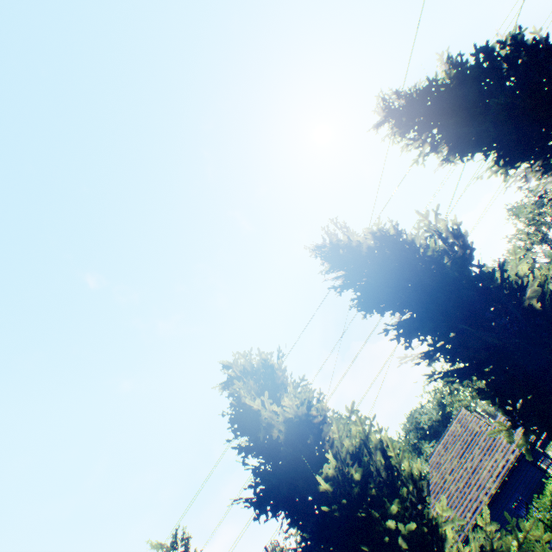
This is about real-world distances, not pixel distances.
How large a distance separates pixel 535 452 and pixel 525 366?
2167 cm

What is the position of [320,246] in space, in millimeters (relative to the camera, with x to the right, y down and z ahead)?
(1515, -1015, 9414)

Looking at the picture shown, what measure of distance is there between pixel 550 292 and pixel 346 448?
5512 millimetres

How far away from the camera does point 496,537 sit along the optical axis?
5254 millimetres

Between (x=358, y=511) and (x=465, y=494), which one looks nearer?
(x=358, y=511)

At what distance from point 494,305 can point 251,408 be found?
6.07 meters

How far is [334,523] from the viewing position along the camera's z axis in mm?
5551

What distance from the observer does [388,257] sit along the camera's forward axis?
805 centimetres

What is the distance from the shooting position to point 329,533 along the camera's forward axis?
222 inches

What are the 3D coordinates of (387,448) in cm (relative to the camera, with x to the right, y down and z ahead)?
(248, 384, 613)

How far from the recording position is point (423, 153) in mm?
9156

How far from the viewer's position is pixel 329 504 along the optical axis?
5.71m

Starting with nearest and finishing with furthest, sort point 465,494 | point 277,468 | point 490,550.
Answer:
point 490,550 → point 277,468 → point 465,494

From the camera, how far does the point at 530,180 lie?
7.98 m

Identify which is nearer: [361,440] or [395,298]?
[361,440]

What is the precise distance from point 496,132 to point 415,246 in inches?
142

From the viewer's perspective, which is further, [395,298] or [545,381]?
[395,298]

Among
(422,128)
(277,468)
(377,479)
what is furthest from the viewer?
(422,128)

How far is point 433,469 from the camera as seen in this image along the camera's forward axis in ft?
79.9

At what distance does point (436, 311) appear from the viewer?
626cm

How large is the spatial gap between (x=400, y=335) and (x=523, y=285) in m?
2.72

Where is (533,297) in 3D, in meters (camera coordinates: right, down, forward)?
(5.32, 0.44, 5.71)

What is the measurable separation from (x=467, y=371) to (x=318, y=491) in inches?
172
